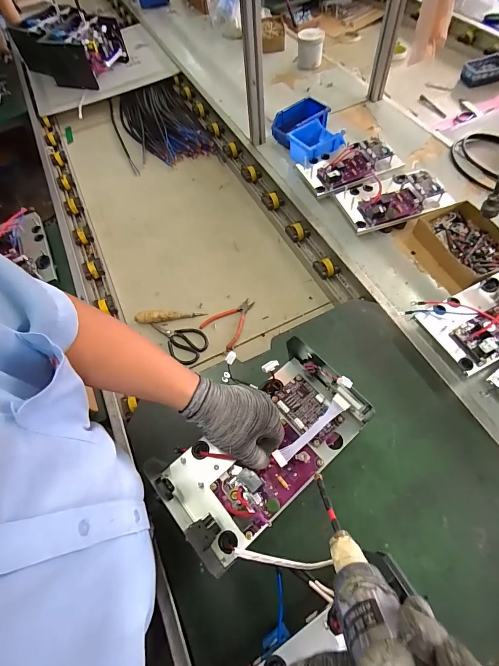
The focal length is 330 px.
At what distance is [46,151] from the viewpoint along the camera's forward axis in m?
1.250

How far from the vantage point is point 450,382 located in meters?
0.648

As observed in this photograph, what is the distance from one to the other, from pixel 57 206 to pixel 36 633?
1144 mm

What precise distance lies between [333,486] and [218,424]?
31.2cm

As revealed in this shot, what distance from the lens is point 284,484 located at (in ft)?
1.454

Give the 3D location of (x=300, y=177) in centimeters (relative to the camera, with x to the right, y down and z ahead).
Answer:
(15.0, -45.9, 97.4)

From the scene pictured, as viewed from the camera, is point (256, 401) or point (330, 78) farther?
point (330, 78)

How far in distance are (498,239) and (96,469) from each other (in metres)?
0.960

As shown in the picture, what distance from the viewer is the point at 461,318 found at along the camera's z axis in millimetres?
654

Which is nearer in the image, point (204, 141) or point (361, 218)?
point (361, 218)

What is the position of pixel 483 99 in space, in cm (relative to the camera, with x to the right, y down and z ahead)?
(91.0, -90.6, 128.4)

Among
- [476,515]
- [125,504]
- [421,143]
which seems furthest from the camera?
[421,143]

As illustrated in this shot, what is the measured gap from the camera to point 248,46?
3.095 ft

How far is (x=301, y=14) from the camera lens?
5.978 ft

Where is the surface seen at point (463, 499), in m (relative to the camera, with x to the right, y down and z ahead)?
(0.359, 0.279, 0.553)

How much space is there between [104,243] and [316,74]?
3.545 feet

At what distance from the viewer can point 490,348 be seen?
1.983ft

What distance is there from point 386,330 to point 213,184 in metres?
0.790

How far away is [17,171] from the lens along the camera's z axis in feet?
4.755

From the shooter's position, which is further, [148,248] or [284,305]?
[148,248]

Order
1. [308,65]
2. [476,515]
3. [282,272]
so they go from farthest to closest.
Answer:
[308,65] → [282,272] → [476,515]

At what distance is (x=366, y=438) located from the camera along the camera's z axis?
1.973ft

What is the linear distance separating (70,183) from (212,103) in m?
0.587
